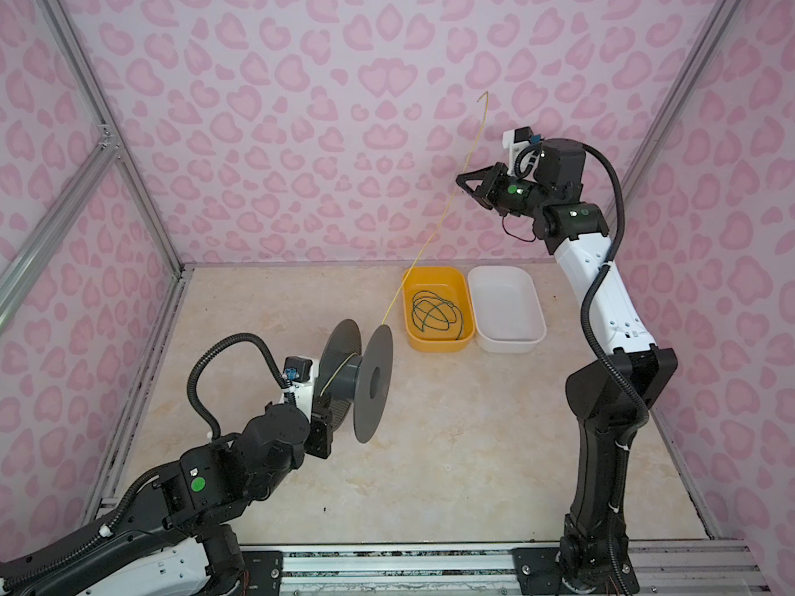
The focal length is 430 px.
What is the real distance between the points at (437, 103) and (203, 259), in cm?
76.8
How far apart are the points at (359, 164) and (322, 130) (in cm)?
11.8
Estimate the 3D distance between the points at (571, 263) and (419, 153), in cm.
52.1
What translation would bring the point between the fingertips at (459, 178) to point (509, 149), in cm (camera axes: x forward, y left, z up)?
-7.4, -7.0, 2.9
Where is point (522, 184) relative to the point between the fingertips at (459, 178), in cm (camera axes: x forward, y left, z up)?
-10.3, -8.2, -4.0
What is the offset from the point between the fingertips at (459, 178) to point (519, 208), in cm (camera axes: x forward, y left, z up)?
-10.1, -7.8, -7.9
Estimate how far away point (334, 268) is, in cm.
123.2
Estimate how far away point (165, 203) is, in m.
1.106
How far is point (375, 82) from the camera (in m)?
0.898
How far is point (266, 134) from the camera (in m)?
0.975
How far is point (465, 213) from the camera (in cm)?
114.5
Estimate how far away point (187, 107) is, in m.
0.923
